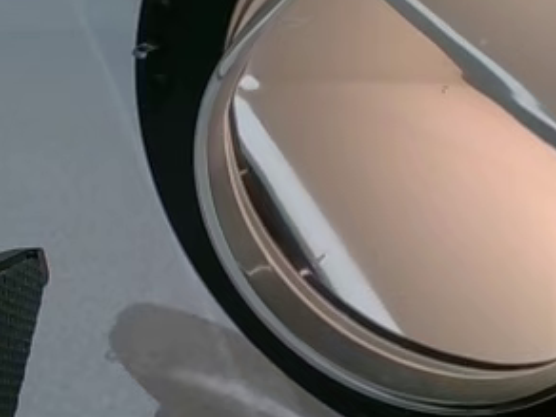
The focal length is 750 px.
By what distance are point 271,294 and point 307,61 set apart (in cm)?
13.9

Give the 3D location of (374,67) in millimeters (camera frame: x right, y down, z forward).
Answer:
(49, -72, 385)

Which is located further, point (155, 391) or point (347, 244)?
point (155, 391)

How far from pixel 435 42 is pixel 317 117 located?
0.078 metres

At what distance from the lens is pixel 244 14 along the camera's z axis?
41.1cm

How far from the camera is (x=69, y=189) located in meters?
0.983

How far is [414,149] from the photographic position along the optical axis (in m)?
0.396

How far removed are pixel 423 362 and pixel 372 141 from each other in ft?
0.415

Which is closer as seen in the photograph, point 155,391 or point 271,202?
point 271,202

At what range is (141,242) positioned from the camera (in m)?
0.933

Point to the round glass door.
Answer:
[475,119]

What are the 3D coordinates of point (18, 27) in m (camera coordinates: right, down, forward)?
(-0.444, -0.309, 1.274)

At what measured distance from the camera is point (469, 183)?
389mm

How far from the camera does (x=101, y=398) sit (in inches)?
29.66

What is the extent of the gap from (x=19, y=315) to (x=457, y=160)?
314 mm

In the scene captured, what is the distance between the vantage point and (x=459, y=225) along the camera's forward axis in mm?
398

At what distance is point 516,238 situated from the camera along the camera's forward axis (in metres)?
0.385
